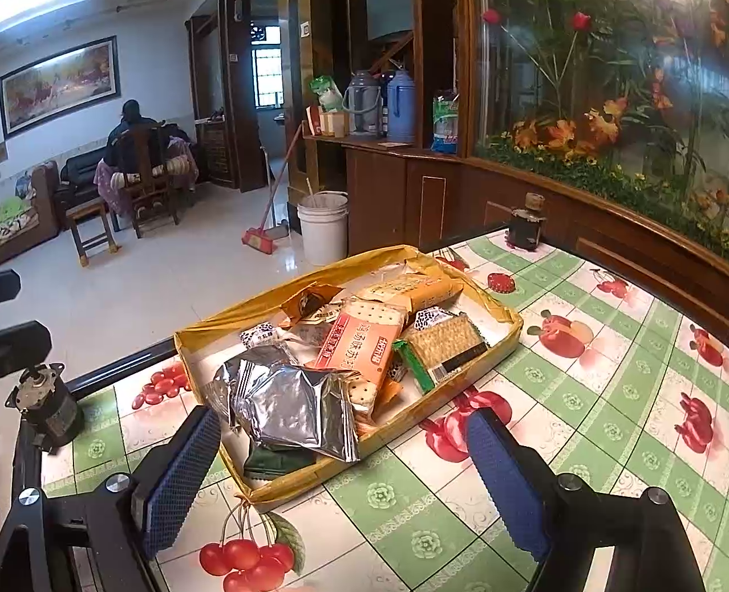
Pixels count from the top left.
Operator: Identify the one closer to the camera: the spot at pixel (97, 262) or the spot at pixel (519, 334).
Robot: the spot at pixel (519, 334)
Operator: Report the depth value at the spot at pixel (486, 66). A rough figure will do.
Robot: 46 inches
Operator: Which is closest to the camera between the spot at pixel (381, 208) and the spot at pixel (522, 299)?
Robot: the spot at pixel (522, 299)
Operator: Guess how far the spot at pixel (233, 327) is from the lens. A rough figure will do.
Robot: 13 inches
